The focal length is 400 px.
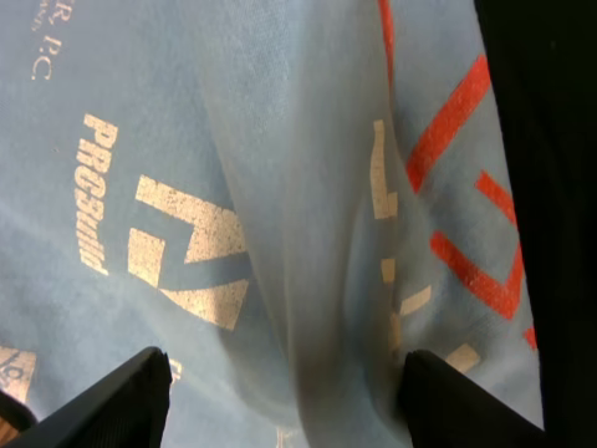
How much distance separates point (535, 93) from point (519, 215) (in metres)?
0.034

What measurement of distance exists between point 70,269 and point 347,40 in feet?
0.391

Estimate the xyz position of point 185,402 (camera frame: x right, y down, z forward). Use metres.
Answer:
(-0.043, 0.067, 0.151)

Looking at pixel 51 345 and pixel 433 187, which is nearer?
pixel 433 187

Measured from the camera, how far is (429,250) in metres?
0.110

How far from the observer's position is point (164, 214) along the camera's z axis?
12.1 cm

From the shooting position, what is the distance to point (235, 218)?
11.6cm

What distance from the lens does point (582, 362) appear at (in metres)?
0.122

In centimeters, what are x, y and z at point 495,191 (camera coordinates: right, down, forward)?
(5.3, -0.9, 11.1)

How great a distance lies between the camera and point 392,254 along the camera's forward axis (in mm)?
102

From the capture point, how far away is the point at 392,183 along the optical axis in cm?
10.1

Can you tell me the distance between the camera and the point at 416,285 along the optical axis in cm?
10.8

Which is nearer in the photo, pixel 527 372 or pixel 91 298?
pixel 527 372

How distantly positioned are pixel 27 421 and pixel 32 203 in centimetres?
9.8

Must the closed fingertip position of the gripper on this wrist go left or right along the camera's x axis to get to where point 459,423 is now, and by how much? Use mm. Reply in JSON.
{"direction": "right", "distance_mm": 31}

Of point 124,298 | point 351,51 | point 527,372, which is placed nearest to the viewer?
point 351,51

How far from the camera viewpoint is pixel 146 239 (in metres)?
0.125

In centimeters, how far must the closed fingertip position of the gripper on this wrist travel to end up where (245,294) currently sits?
3.3

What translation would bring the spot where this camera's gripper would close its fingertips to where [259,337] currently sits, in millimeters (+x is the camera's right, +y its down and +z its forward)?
(-9, 1, 32)

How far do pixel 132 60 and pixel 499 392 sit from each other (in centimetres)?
13.8

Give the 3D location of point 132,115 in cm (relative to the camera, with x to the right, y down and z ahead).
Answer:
(-4.8, -3.2, 11.5)

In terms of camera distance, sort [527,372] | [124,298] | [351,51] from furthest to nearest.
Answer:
[124,298] > [527,372] > [351,51]

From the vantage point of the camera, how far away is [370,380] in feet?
0.323

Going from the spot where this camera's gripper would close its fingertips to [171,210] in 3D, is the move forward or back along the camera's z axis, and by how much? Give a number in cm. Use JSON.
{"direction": "forward", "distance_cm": 2.5}

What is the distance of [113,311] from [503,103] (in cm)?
14.3

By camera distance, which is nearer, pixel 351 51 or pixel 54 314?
pixel 351 51

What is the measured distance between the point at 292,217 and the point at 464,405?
52 mm
